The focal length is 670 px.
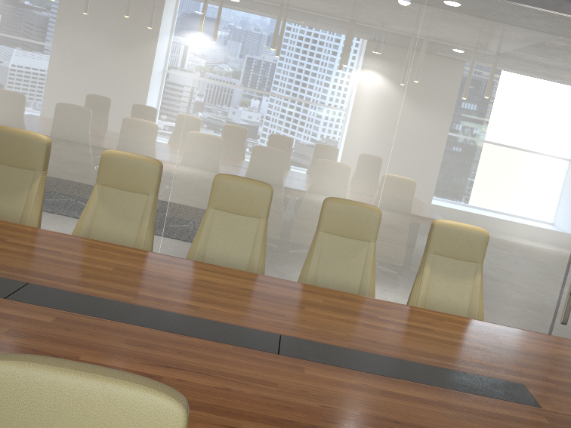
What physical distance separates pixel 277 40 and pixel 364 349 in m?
3.80

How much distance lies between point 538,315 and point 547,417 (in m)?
3.98

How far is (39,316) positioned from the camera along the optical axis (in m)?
2.87

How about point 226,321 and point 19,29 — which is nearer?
point 226,321

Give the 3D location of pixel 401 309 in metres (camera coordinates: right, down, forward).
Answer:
(0.72, 0.59, 4.14)

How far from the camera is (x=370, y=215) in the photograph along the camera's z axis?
15.5 feet

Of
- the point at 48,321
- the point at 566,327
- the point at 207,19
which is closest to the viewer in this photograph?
the point at 48,321

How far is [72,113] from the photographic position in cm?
645

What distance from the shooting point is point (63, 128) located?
648 cm

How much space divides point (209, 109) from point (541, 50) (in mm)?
3212

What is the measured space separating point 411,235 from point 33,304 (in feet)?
13.9

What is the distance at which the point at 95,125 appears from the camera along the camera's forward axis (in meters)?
6.46

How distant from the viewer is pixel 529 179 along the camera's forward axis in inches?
252

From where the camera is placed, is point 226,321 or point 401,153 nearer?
point 226,321

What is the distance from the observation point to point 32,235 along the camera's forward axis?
4.06 m

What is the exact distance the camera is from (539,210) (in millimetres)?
6458

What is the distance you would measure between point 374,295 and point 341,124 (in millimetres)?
2208

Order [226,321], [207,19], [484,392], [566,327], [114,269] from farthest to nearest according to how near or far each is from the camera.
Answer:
[566,327] > [207,19] > [114,269] > [226,321] > [484,392]

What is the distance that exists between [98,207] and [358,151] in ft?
8.78

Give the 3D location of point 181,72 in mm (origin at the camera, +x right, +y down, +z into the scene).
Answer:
(-981, -1337, 6357)

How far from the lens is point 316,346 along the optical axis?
3196mm

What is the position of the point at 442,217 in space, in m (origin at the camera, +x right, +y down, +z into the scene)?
(1.54, 0.03, 6.50)

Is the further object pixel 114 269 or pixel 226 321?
pixel 114 269
